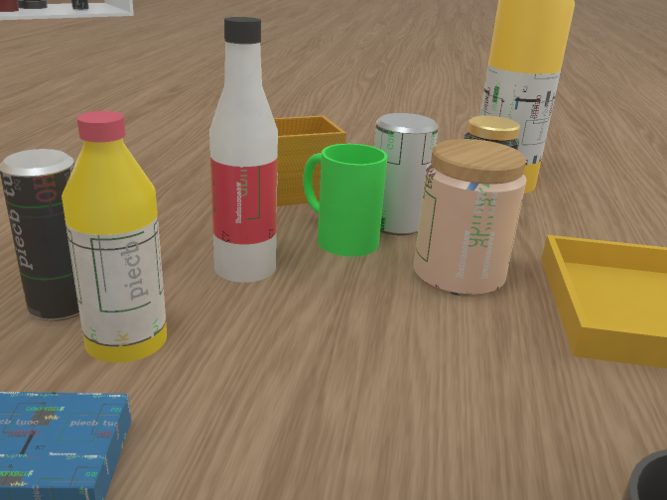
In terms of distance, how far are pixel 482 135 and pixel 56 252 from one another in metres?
0.479

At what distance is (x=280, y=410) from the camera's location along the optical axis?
439 millimetres

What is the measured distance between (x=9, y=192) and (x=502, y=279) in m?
0.427

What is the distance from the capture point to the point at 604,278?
63.2 centimetres

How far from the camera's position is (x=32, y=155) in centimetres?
48.2

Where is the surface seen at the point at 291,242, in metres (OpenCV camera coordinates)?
(-0.045, -0.008, 0.671)

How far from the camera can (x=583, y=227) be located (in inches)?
29.38

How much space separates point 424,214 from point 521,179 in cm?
9.1

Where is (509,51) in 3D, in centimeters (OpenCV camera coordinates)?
(21.1, -23.8, 75.9)

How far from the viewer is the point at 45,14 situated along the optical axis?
1.983 meters

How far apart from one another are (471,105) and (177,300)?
2.833ft

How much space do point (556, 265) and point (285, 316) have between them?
263 millimetres

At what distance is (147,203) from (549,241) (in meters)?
0.404

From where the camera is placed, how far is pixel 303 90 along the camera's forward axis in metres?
1.283

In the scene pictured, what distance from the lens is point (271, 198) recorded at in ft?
1.867

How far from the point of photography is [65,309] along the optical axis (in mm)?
512

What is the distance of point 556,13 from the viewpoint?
0.730 metres

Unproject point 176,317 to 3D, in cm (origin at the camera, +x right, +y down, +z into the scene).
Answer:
(-13.4, 5.8, 53.3)
